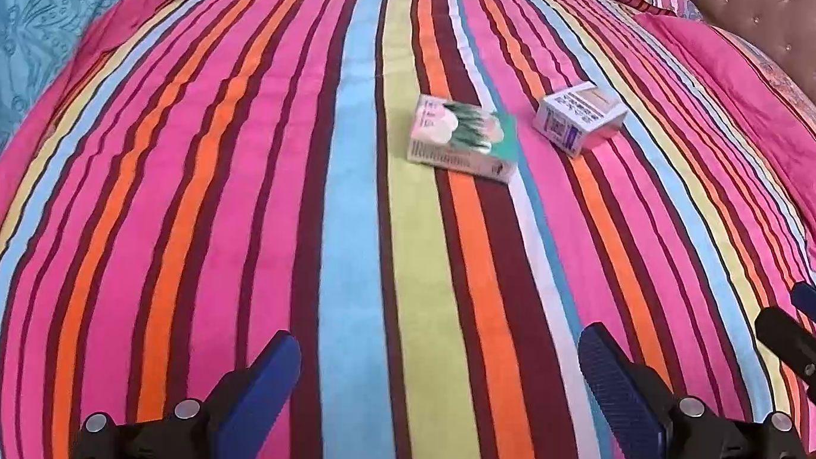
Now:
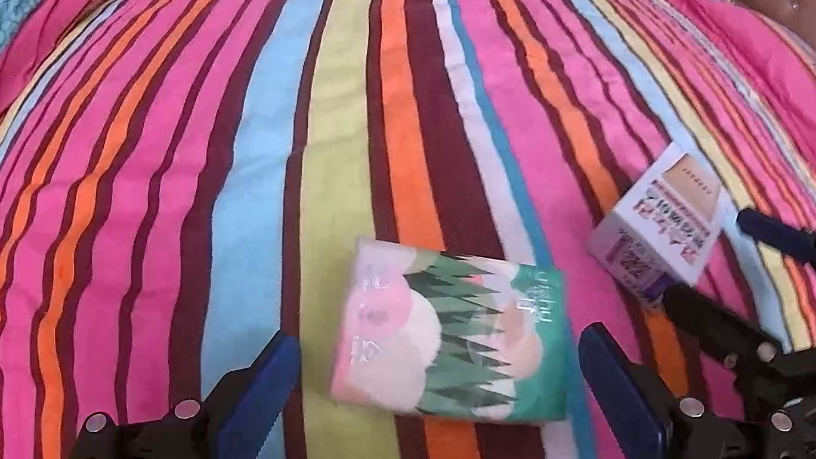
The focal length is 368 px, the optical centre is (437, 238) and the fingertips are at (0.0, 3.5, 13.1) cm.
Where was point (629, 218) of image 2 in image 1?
[552, 103]
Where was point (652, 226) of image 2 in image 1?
[564, 106]
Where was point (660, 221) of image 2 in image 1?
[570, 105]
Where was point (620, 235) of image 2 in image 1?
[547, 111]
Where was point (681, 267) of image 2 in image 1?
[580, 122]
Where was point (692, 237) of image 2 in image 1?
[590, 114]
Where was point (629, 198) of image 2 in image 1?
[552, 96]
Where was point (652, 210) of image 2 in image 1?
[566, 102]
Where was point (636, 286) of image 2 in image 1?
[561, 140]
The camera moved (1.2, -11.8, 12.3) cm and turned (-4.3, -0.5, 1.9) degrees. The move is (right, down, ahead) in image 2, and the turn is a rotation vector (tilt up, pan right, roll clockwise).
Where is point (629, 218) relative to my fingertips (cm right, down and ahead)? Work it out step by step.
In image 1: (552, 103)
Lens distortion: too large to triangulate
Estimated depth ~ 12.8 cm
Right of the camera ~ 7.4 cm
Down from the camera ~ -0.8 cm
From the fingertips = (right, down, depth) - fingertips = (7.4, -0.8, 12.8) - (0.0, 3.5, 13.1) = (7.4, -4.3, -0.3) cm
Between the fingers? no
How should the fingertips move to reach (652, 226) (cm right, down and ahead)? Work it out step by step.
In image 1: (564, 106)
Lens distortion: too large to triangulate
Estimated depth ~ 12.7 cm
Right of the camera ~ 8.4 cm
Down from the camera ~ -0.5 cm
From the fingertips = (right, down, depth) - fingertips = (8.4, -0.5, 12.7) - (0.0, 3.5, 13.1) = (8.4, -4.0, -0.4) cm
Between the fingers? no
